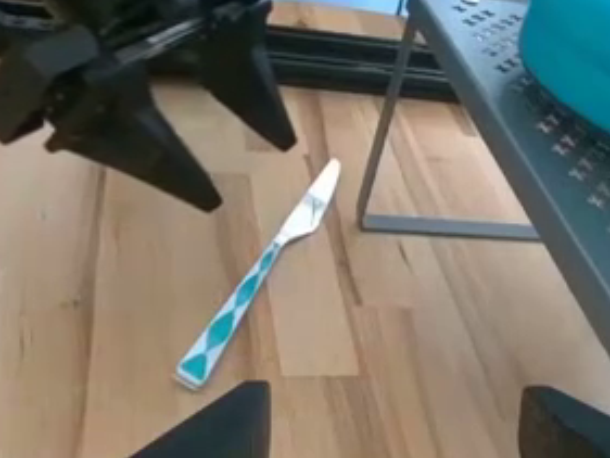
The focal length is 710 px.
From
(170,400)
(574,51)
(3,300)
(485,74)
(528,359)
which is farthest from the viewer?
(528,359)

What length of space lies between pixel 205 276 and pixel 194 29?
0.132 meters

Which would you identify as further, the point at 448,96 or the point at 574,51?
the point at 448,96

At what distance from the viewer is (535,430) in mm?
96

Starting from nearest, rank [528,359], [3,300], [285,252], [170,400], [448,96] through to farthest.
[170,400] → [3,300] → [528,359] → [285,252] → [448,96]

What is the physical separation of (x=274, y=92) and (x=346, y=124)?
0.575 ft

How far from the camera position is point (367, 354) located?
14.69 inches

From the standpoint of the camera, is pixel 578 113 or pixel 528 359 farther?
pixel 528 359

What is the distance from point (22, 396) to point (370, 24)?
528mm

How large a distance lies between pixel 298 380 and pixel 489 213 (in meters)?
0.220

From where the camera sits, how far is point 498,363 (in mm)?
385

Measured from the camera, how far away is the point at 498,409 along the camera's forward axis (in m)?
0.359

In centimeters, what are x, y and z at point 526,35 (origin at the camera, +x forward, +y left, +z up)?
(29.2, -9.2, 7.9)

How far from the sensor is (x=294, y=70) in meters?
0.593

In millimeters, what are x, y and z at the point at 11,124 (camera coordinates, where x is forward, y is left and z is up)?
(302, 120, 42)

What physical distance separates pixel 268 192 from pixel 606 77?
0.866ft

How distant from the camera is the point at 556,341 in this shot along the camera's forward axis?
0.407 meters

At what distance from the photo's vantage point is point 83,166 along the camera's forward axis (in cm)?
46.1

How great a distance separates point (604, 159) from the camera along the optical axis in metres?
0.261

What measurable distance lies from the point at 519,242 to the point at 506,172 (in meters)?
0.234

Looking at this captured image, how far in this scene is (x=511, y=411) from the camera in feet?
1.178

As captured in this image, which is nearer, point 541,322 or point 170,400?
point 170,400

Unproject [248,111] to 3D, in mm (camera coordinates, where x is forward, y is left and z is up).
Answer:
(403, 31, 65)
